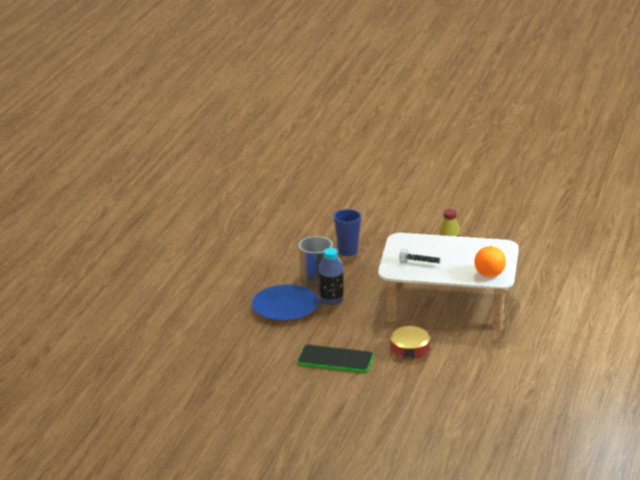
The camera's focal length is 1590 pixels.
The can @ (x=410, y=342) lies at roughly 3.39 m from the camera.
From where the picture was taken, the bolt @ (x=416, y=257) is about 3.51 m away.
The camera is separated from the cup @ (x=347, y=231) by 3.75 m.
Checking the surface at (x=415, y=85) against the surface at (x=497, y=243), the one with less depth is the surface at (x=497, y=243).
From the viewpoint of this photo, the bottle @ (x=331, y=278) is 3.56 m away.
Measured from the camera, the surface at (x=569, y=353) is 3.41 m away.
